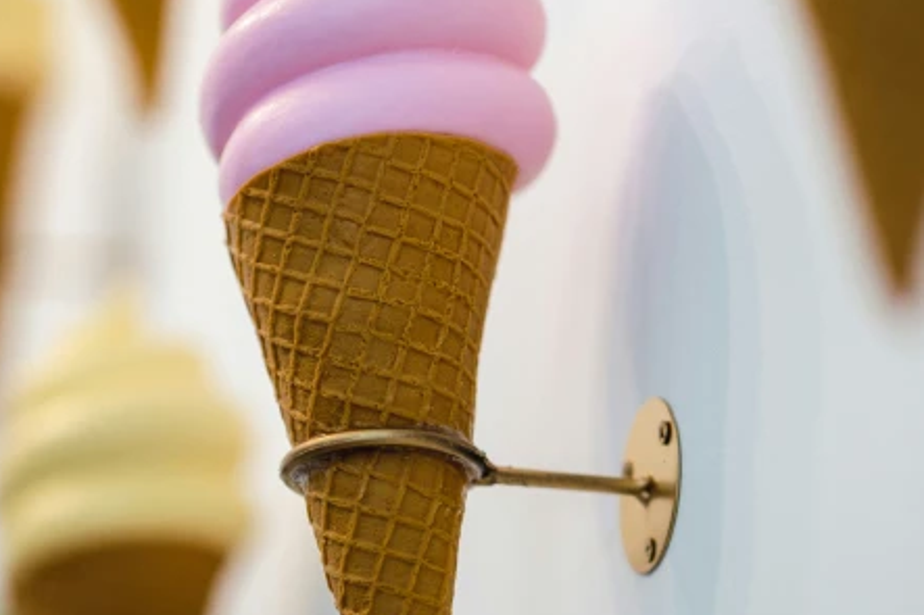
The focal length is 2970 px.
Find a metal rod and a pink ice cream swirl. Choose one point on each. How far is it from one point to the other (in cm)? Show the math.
Metal rod: pixel (457, 455), depth ≈ 72.9 cm
Pink ice cream swirl: pixel (372, 32), depth ≈ 74.0 cm
Gap across the image ≈ 10.7 cm
Depth gap = 74.0 - 72.9 = 1.1 cm
Straight-line distance = sqrt(gap across the image^2 + depth gap^2) = sqrt(10.7^2 + 1.1^2) = 10.8 cm
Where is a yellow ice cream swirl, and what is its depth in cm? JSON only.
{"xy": [117, 447], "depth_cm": 101.4}
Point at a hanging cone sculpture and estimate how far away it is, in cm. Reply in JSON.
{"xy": [378, 230], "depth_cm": 72.7}
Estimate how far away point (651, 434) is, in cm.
80.9
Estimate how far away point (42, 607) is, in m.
1.004
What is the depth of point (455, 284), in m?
0.740
